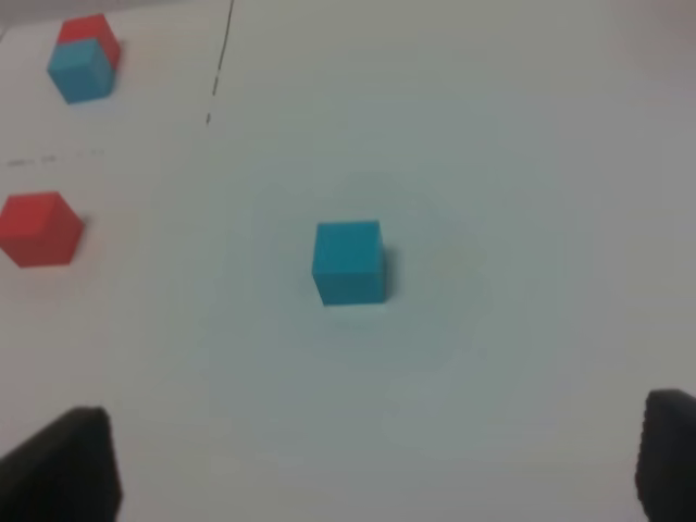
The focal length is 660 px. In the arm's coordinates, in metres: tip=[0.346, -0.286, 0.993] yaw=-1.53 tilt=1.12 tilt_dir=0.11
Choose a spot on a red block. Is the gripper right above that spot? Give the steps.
Red block: pixel (39, 227)
Going straight down, the gripper lands: below the picture
Offset right in the picture ~ -0.241 m
Offset up in the picture ~ 0.276 m
Picture right, in the arm's axes = (cos(yaw), sin(yaw)) = (cos(-1.53), sin(-1.53)) = (0.041, -0.999)
Picture up, in the arm's axes = (-sin(yaw), cos(yaw)) = (0.999, 0.041)
Move = offset right * picture right + offset up * picture up = -0.241 * (0.041, -0.999) + 0.276 * (0.999, 0.041) = (0.266, 0.252) m
Goal = tip + move = (0.346, -0.286) + (0.266, 0.252) = (0.612, -0.034) m
Distance to move = sqrt(0.266**2 + 0.252**2) = 0.366 m
Lined up (within 0.02 m)? 0.366 >= 0.02, so no
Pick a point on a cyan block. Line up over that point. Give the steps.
Cyan block: pixel (349, 252)
Going straight down, the gripper lands: below the picture
Offset right in the picture ~ -0.021 m
Offset up in the picture ~ 0.217 m
Picture right, in the arm's axes = (cos(yaw), sin(yaw)) = (cos(-1.53), sin(-1.53)) = (0.041, -0.999)
Picture up, in the arm's axes = (-sin(yaw), cos(yaw)) = (0.999, 0.041)
Move = offset right * picture right + offset up * picture up = -0.021 * (0.041, -0.999) + 0.217 * (0.999, 0.041) = (0.216, 0.030) m
Goal = tip + move = (0.346, -0.286) + (0.216, 0.030) = (0.562, -0.256) m
Distance to move = sqrt(0.216**2 + 0.030**2) = 0.218 m
Lined up to begin with (within 0.02 m)? 0.218 >= 0.02, so no
